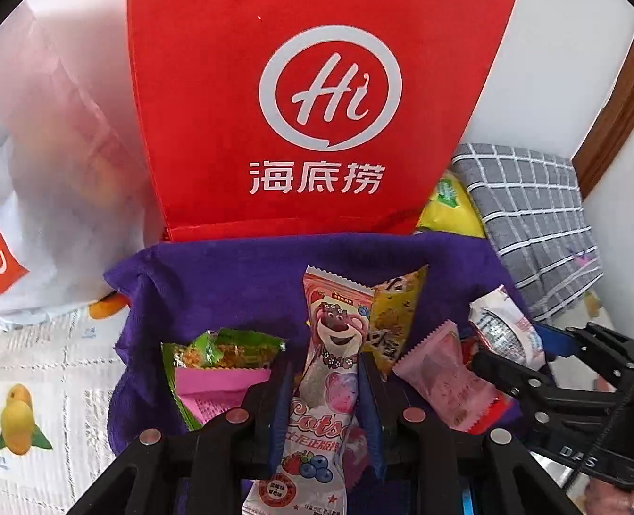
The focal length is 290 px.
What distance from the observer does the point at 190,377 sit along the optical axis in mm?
125

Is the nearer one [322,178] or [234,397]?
[234,397]

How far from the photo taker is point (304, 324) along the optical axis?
0.718ft

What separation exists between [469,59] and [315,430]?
0.738ft

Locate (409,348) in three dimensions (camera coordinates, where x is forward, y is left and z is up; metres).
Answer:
(0.216, -0.074, -0.072)

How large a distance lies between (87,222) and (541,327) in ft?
1.087

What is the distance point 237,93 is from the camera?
13.8 cm

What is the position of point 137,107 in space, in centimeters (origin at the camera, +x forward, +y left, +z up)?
(12.5, 10.1, 8.8)

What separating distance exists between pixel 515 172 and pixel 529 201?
0.045m

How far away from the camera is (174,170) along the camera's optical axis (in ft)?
0.544

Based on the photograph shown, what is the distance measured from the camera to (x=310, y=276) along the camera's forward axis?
5.63 inches

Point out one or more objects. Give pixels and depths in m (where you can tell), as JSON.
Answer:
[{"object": "long pink bear snack packet", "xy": [323, 393], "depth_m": 0.103}, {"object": "green packet", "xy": [230, 348], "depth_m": 0.143}, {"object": "pale pink candy", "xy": [447, 378], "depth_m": 0.170}, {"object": "red paper bag", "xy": [320, 100], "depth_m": 0.152}, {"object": "purple cloth", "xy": [234, 280], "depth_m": 0.226}, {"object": "white Miniso bag", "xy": [36, 147]}]

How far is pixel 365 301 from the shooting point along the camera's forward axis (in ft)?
0.463

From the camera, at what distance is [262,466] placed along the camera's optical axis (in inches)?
2.28

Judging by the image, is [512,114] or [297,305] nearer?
[297,305]

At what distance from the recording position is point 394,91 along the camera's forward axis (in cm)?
15.4

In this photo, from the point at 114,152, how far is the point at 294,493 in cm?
23.8

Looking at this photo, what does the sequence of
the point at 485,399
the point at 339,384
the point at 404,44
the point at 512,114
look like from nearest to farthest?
the point at 339,384 < the point at 404,44 < the point at 485,399 < the point at 512,114
